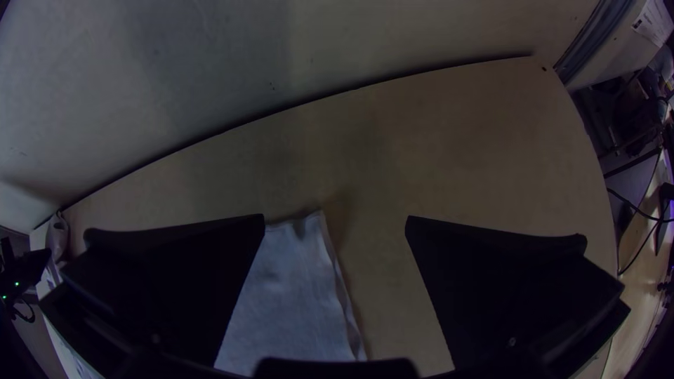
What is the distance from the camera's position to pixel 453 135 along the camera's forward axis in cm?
16.7

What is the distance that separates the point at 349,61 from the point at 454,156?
0.107 metres

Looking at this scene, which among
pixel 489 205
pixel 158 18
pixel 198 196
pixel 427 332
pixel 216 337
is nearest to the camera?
pixel 216 337

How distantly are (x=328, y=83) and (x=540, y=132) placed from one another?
0.199m

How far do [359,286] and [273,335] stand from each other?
7.3cm

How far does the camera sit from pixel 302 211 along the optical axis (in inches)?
6.35

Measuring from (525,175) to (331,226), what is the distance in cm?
16.0

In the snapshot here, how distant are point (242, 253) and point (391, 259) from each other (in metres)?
0.099

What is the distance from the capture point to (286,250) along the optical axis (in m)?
0.152

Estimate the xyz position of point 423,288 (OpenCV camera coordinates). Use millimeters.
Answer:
(58, 86, 137)

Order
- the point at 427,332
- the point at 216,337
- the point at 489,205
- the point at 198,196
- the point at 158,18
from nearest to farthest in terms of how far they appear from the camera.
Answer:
the point at 216,337 → the point at 158,18 → the point at 427,332 → the point at 489,205 → the point at 198,196

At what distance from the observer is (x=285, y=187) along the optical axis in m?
0.168

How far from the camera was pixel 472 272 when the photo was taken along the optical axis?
0.196ft

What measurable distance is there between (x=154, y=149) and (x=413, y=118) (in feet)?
0.809

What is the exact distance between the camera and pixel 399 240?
0.489 feet

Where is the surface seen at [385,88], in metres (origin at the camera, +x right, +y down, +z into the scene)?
(0.040, -0.057, 0.185)

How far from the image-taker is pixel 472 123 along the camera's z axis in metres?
0.169

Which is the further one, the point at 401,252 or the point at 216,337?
the point at 401,252

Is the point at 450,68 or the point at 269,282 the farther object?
the point at 450,68

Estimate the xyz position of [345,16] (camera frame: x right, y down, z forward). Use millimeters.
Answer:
(6, -93, 136)

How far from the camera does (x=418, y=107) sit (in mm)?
177

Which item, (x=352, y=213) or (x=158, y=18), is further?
(x=352, y=213)

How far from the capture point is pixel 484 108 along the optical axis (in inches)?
6.76
